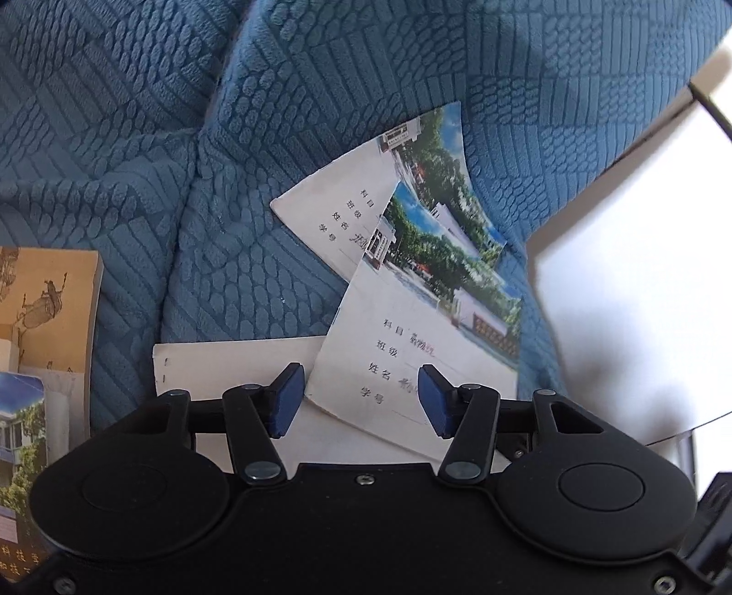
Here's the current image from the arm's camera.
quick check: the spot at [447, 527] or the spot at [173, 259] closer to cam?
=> the spot at [447, 527]
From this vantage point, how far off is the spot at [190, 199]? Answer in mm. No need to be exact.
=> 177 millimeters
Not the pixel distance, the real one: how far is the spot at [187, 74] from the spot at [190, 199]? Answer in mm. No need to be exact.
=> 87 millimeters
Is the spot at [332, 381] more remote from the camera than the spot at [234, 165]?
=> nope
